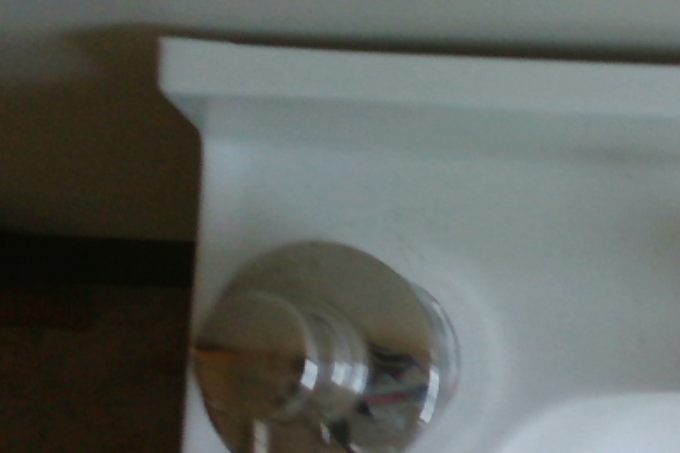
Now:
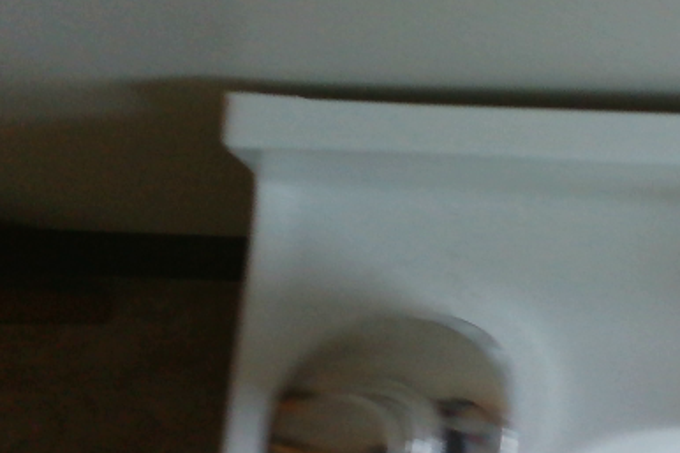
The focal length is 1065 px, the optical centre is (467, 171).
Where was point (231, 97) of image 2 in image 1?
[165, 42]
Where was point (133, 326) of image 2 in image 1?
[109, 334]
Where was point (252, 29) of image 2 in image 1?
out of view
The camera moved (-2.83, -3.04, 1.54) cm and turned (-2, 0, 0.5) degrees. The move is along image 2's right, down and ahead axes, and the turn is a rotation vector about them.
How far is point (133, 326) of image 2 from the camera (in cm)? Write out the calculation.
In image 1: (109, 334)
Lens distortion: small
Without the rotation = (109, 334) rotated by (2, 0, -0.5) degrees = (112, 299)
Disparity in y = 299 − 326 = -27 px
Pixels from centre = 299 − 171 = 128 px
Depth = (focal length × move down − pixels from centre × move ahead) ÷ disparity = (1065 × (-3.04) − 128 × 1.54) ÷ (-27) = (-3237.6 − 197.12) ÷ (-27) = -3434.72 ÷ (-27) = 127.2 cm
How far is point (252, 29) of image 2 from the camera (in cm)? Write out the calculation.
In image 1: out of view, so can't triangulate
Depth ≈ 30.5 cm
